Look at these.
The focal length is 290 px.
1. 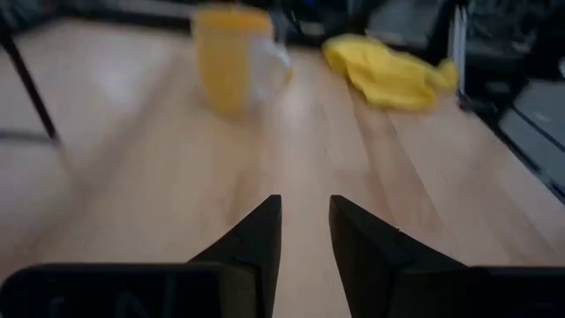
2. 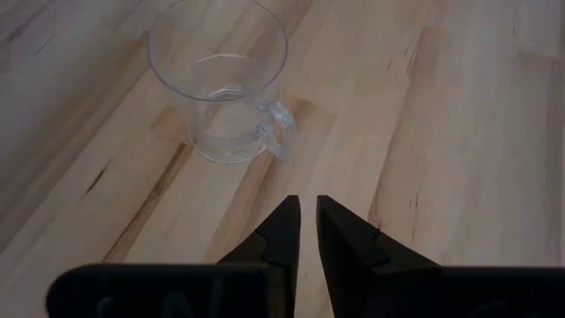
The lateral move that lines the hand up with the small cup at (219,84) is 0.064 m left.
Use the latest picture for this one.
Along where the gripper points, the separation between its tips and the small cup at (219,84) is 0.146 m.
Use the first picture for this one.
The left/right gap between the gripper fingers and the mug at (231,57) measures 0.065 m left.
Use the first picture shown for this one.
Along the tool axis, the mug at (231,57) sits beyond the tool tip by 0.213 m.
